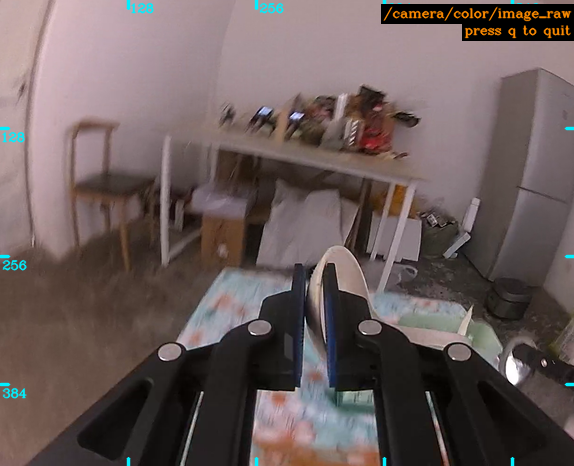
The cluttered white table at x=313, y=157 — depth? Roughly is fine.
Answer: roughly 4 feet
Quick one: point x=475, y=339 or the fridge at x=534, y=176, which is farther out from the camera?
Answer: the fridge at x=534, y=176
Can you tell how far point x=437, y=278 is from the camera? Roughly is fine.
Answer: roughly 6 feet
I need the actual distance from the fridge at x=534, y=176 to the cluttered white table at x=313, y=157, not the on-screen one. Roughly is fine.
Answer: roughly 5 feet
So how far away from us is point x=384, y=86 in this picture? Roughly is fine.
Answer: roughly 6 feet
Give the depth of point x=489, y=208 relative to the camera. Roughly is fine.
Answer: roughly 6 feet
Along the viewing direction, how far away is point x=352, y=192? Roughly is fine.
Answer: roughly 6 feet
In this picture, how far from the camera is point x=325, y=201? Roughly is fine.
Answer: roughly 5 feet
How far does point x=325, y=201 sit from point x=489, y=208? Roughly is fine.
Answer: roughly 4 feet
